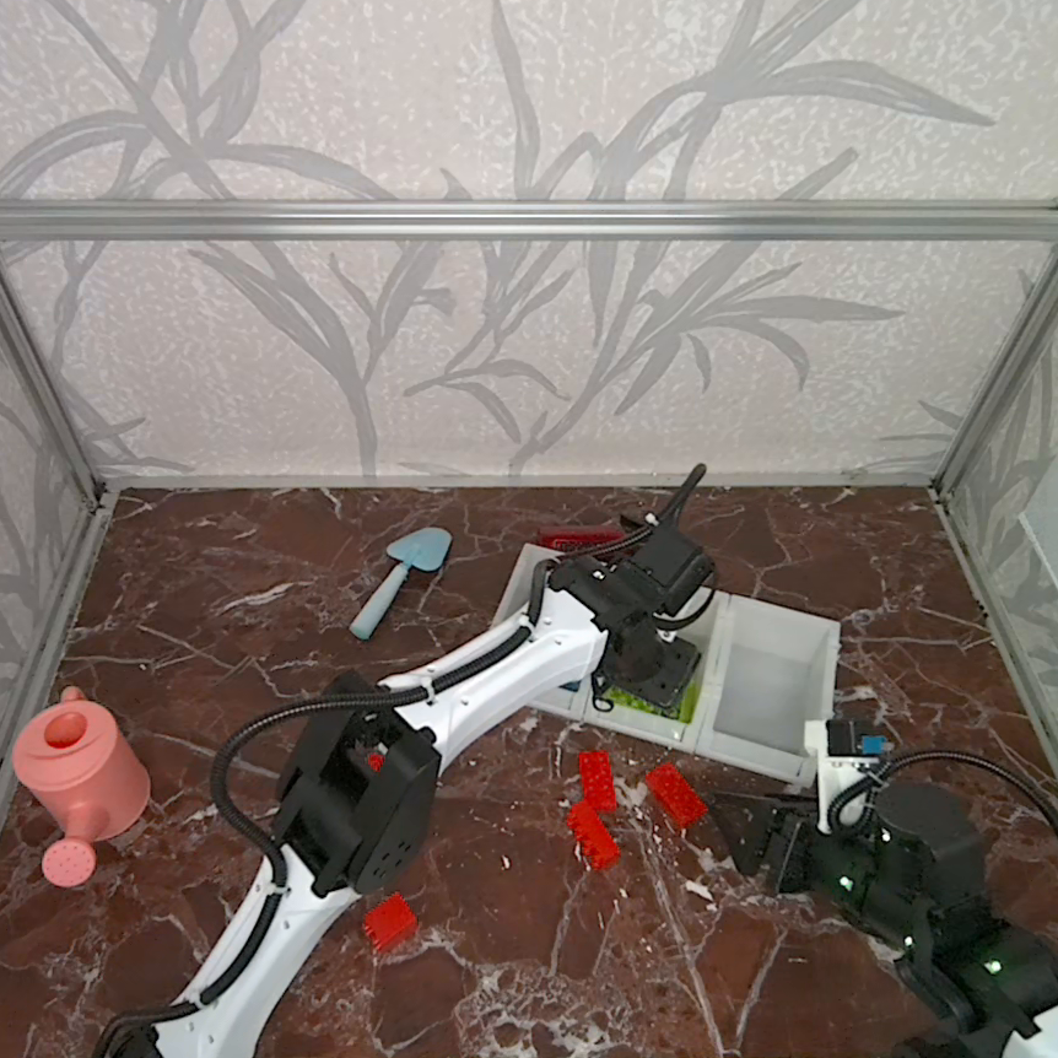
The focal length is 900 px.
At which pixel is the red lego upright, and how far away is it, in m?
(599, 791), 0.929 m
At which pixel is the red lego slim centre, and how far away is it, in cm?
(590, 831), 89.4 cm
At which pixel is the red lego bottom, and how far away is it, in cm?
(392, 922), 84.0 cm
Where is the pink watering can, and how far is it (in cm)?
(75, 751), 85.0 cm
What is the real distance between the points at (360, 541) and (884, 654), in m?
0.65
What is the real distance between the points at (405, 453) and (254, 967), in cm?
75.7
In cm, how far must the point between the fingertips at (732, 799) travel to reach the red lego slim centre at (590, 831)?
15.0
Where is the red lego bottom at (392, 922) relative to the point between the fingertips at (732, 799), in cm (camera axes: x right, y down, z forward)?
-31.0, 12.0, 2.2
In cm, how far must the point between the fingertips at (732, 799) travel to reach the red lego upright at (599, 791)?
15.5
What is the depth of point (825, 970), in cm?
83.4
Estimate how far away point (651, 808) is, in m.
0.94
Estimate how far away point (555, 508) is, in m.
1.21
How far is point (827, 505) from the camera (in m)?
1.21
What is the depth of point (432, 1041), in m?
0.80
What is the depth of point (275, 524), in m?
1.20
